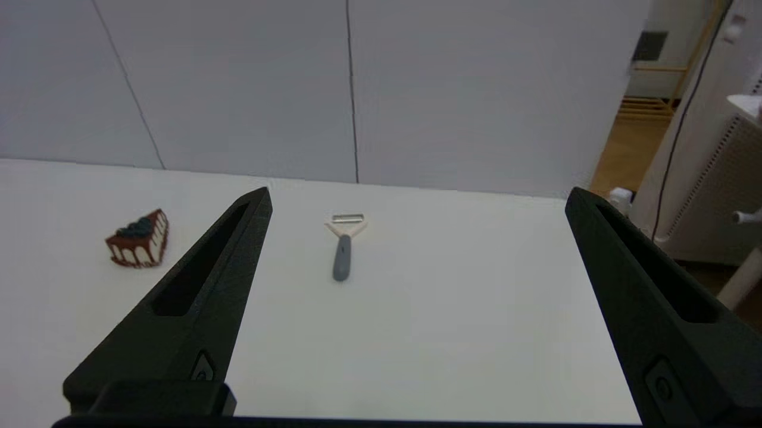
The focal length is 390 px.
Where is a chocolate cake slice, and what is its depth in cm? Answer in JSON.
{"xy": [136, 244], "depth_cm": 51.4}
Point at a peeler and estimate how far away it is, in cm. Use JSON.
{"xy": [345, 219], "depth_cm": 63.6}
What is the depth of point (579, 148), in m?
0.601
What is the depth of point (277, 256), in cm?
57.4
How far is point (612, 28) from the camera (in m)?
0.493
